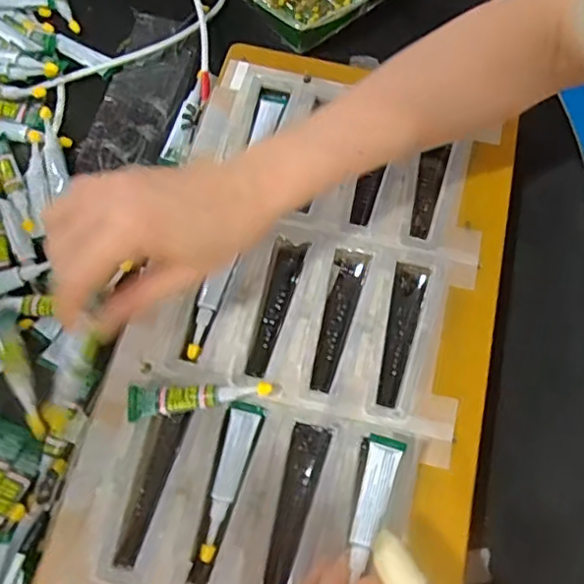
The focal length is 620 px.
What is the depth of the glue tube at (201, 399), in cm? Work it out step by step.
Opposite edges: (127, 398), (274, 393)
Real size ≈ 8.8 cm
Apparent size = √((274 - 127)² + (398 - 393)²) = 147 px
Distance from the camera = focal length × real size / apparent size = 620 × 8.8 / 147 = 37.1 cm
